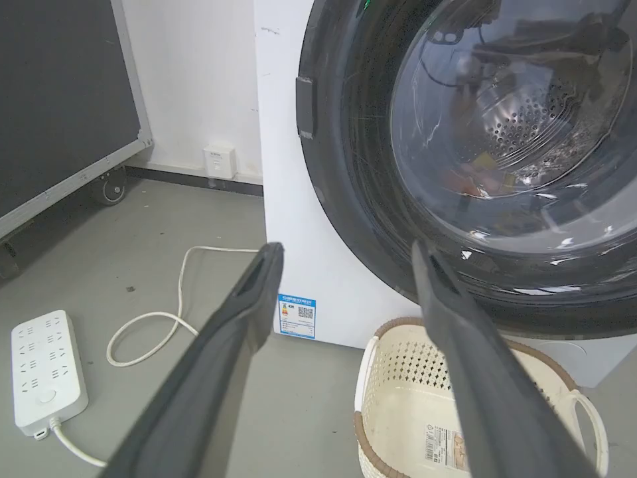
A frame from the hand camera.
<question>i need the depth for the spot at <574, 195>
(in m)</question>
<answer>0.375 m</answer>
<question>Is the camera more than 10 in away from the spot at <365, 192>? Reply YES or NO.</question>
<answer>YES</answer>
